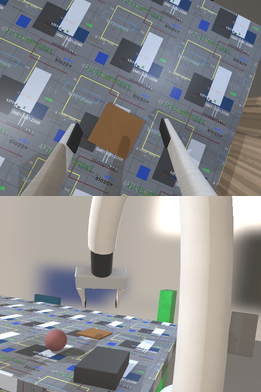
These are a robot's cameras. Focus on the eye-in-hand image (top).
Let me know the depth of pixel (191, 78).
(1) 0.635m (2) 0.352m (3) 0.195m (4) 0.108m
(3)

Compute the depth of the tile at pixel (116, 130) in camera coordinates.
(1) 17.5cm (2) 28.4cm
(1)

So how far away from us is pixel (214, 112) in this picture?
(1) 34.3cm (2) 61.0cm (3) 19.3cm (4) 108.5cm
(3)

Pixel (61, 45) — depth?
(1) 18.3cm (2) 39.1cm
(1)

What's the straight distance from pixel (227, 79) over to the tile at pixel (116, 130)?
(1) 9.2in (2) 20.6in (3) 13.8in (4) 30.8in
(1)

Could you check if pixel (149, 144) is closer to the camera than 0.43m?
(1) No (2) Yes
(2)

